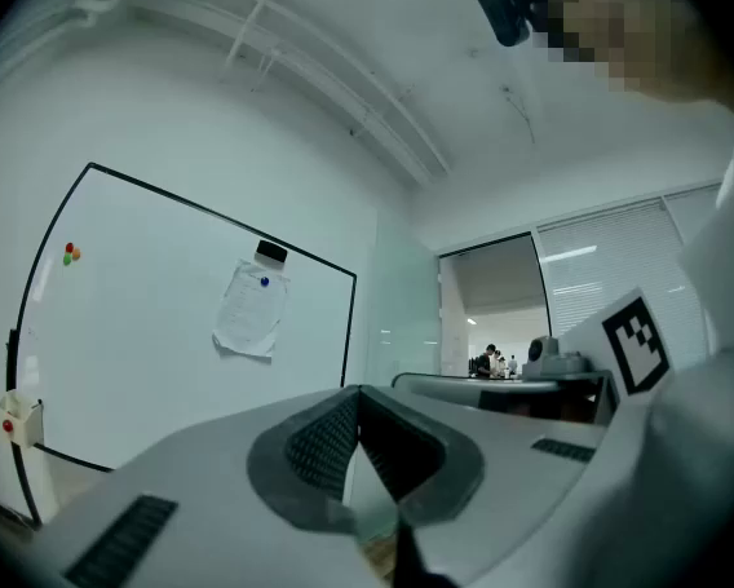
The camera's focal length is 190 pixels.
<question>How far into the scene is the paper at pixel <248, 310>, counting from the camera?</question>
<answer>0.593 meters</answer>
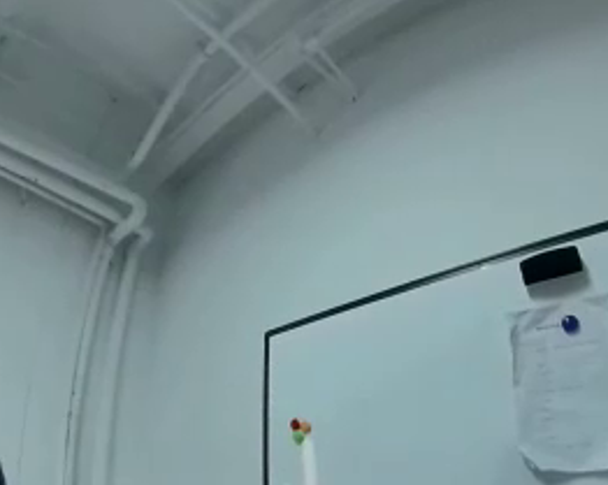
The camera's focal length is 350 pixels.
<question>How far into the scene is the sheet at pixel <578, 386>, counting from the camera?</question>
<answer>0.450 meters</answer>
